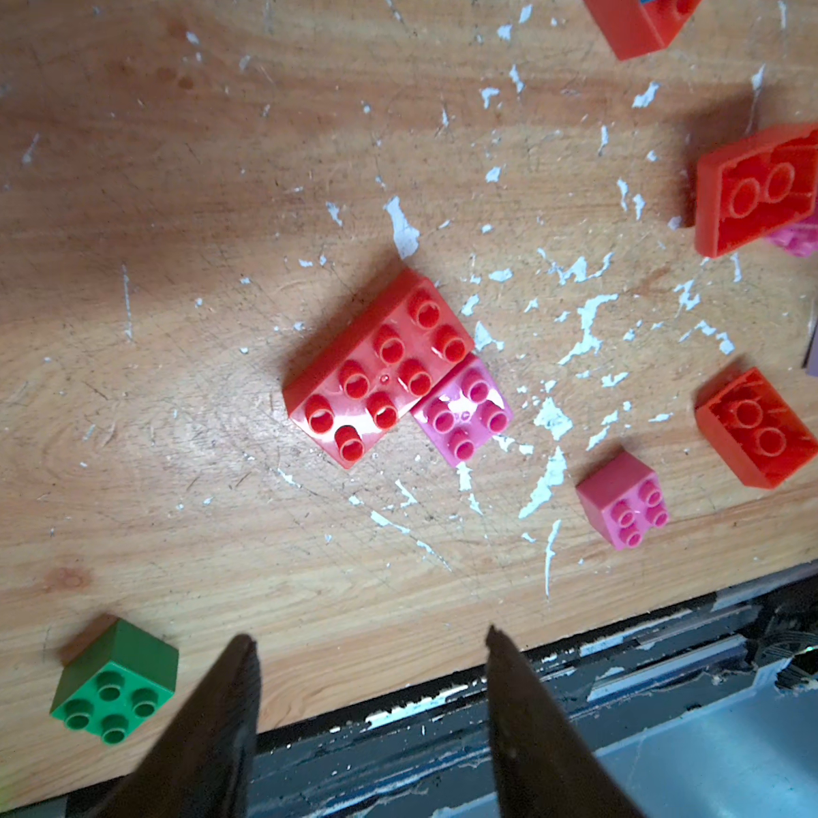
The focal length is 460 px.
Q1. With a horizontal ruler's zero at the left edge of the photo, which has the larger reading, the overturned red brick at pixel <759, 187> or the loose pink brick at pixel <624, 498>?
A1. the overturned red brick

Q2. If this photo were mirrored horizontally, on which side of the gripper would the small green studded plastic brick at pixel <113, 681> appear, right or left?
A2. right

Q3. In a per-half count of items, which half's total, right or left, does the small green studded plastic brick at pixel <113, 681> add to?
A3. left

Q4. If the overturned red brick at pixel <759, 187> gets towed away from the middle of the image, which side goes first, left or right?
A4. right

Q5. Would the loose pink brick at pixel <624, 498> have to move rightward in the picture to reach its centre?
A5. no

